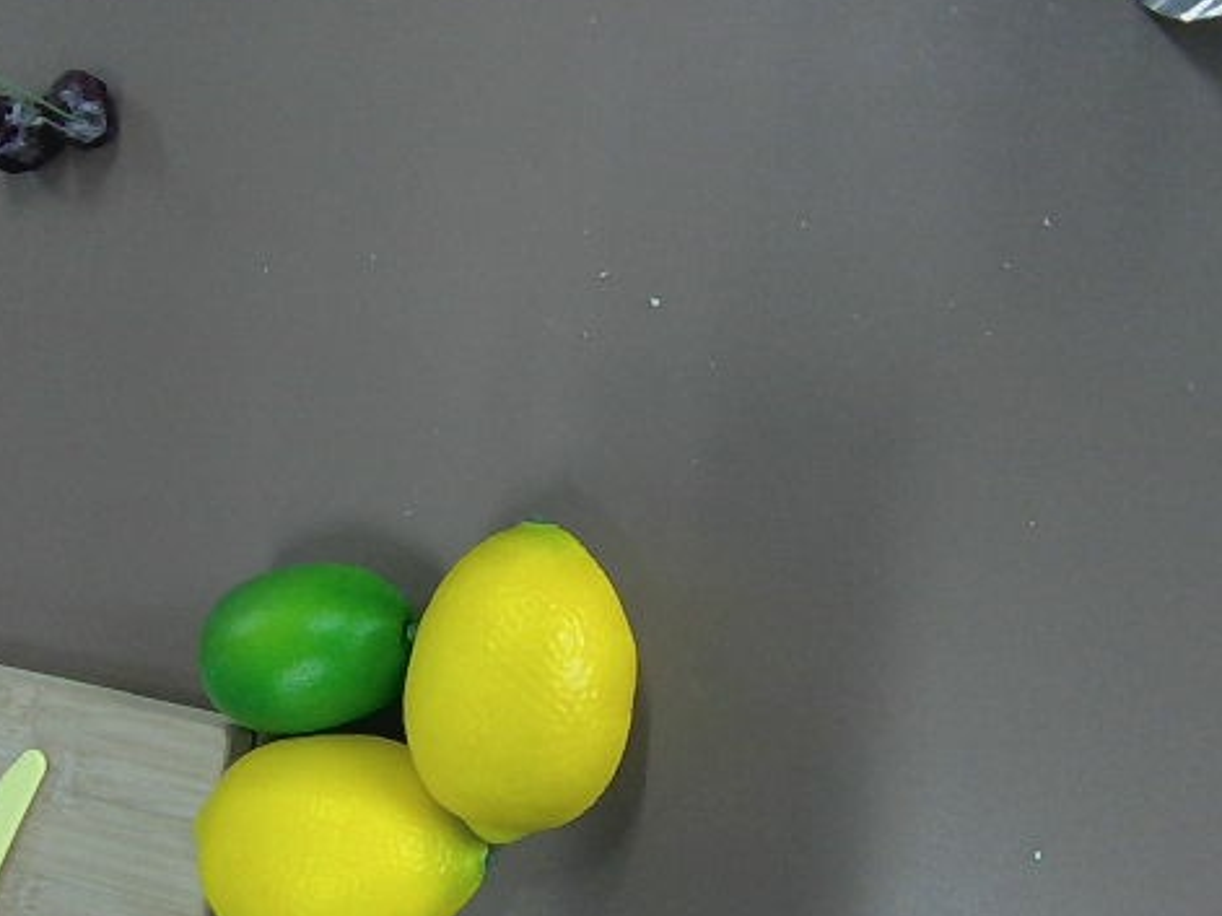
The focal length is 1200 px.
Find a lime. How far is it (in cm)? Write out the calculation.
Pixel: (302, 655)
Edge pixels: (306, 564), (306, 733)
Apparent size = 733 − 564 = 169 px
True size ≈ 5.1 cm
Depth = focal length × true size ÷ apparent size = 1200 × 5.1 ÷ 169 = 36.2 cm
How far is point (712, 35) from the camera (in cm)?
37.7
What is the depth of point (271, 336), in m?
0.42
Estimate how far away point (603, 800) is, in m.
0.38
